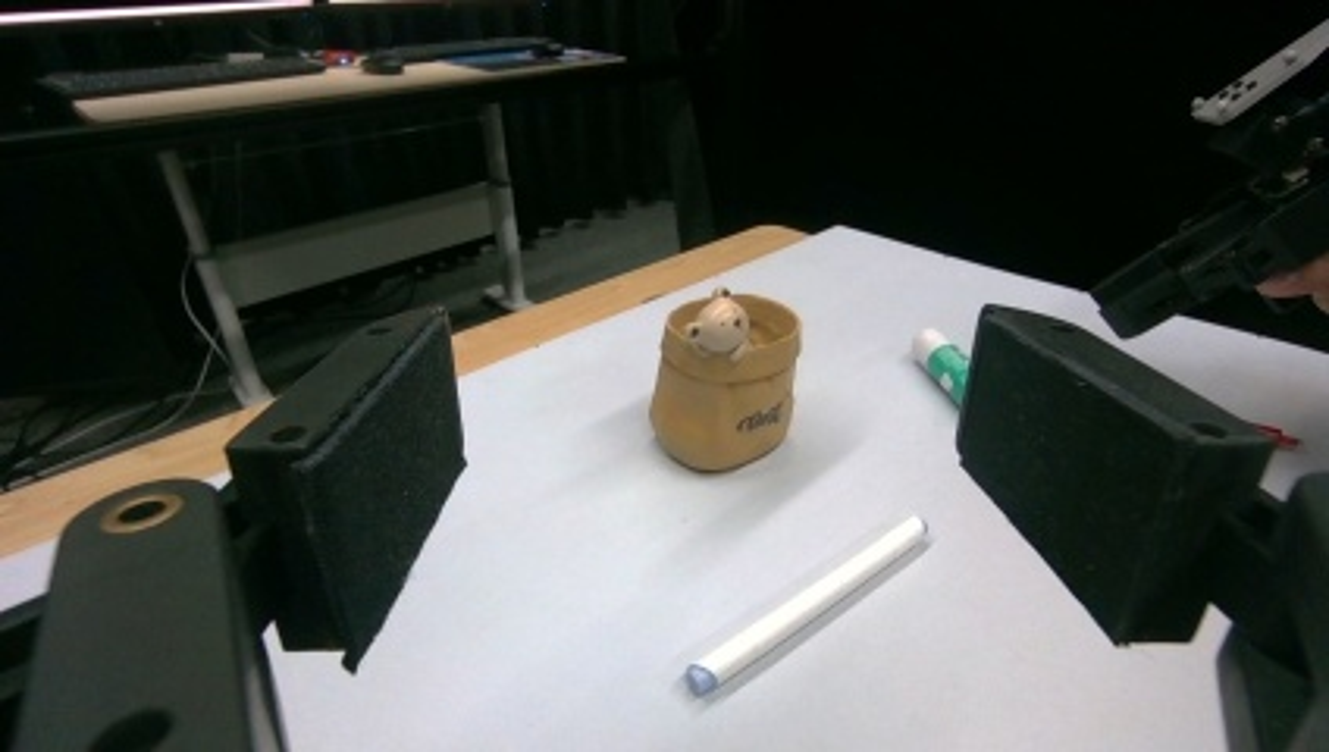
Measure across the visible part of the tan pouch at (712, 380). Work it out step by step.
Actual size ~ 7.8 cm
Endpoints: (659, 371), (795, 394)
Apparent size = sqrt((795 - 659)**2 + (394 - 371)**2) = 138 px
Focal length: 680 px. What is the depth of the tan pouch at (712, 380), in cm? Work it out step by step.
Distance = focal length * actual size / apparent size = 680 * 7.8 / 138 = 38.4 cm
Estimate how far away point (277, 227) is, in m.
1.910
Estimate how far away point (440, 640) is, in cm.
29.0
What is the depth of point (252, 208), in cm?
184.2
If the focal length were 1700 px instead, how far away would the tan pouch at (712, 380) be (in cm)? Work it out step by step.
Distance = focal length * actual size / apparent size = 1700 * 7.8 / 138 = 96.1 cm
